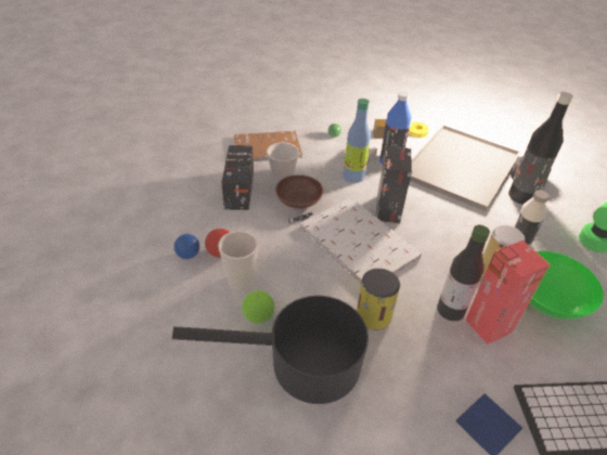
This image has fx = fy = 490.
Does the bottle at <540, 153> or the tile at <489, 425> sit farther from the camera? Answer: the bottle
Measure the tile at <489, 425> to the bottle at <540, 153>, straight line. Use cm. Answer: approx. 67.1 cm
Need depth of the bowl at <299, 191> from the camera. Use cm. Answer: approx. 129.5 cm
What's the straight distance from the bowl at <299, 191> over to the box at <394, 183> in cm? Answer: approx. 26.8 cm
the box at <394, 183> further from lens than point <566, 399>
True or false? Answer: true
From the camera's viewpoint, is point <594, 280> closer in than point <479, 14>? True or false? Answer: true
